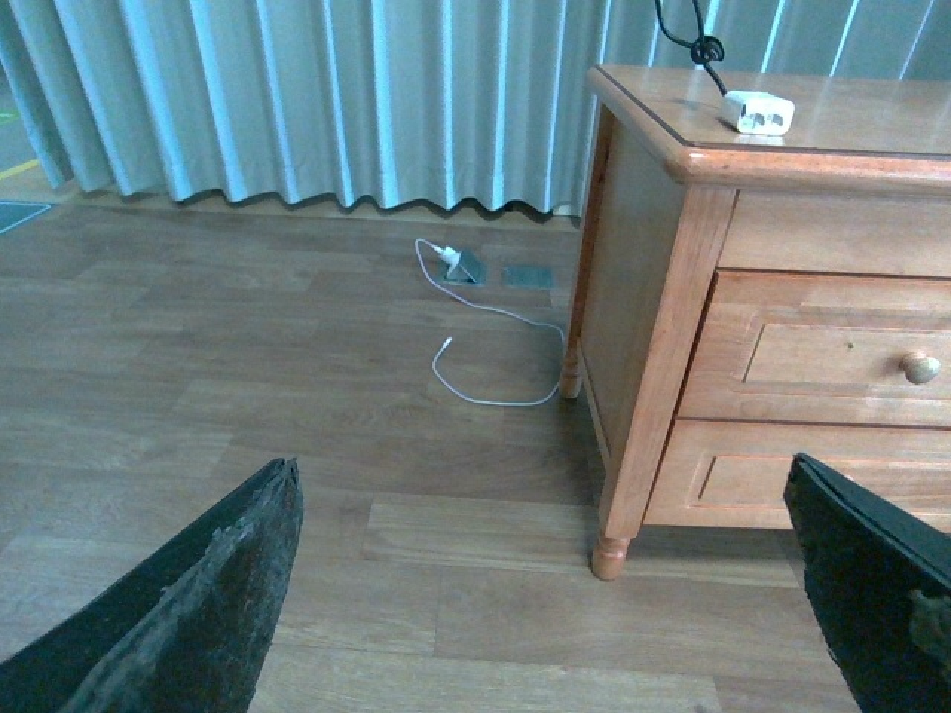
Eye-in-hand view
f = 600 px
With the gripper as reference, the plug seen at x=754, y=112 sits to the right.
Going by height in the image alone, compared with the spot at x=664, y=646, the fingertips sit higher.
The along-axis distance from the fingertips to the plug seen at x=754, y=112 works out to 0.382 m.
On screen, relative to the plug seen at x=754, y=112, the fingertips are lower.
